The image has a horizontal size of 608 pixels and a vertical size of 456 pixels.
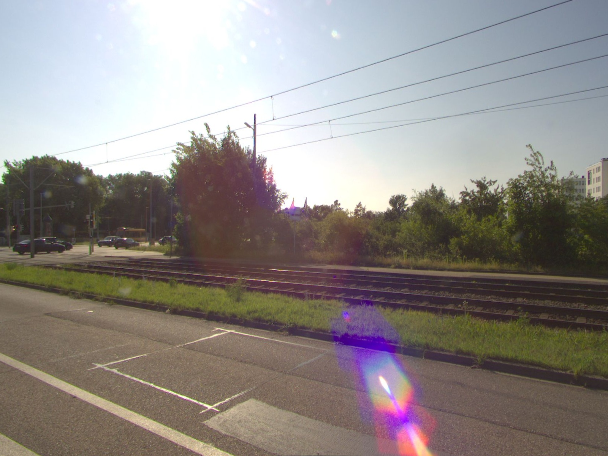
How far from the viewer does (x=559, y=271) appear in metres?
16.8

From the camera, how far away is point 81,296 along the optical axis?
9.93 meters

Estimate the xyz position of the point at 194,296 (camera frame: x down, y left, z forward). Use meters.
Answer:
(1.62, 2.68, 9.16)

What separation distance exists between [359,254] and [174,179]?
18755mm

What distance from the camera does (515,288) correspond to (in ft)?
38.3

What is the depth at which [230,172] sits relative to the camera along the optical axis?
96.0 ft

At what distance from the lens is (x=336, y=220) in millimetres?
26336

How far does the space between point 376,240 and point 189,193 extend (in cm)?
1772

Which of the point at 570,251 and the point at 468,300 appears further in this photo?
the point at 570,251

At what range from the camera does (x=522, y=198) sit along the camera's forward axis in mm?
18877

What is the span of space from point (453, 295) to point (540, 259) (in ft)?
34.1

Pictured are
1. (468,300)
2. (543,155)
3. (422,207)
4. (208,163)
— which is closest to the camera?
(468,300)

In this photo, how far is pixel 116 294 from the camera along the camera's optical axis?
9.52 m

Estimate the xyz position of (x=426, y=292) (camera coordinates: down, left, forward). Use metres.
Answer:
(1.89, -3.68, 11.16)

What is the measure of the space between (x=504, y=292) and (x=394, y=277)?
514cm

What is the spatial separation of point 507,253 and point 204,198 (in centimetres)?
2436

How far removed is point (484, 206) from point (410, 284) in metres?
27.0

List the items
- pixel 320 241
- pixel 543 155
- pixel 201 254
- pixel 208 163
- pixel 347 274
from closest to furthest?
pixel 347 274
pixel 543 155
pixel 320 241
pixel 208 163
pixel 201 254

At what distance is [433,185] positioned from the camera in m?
76.0

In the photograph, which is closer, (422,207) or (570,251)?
(570,251)

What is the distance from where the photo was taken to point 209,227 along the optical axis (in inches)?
1317

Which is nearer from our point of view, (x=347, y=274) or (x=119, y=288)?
(x=119, y=288)

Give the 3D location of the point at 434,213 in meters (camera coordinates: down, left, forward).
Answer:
(-0.92, -8.81, 24.99)
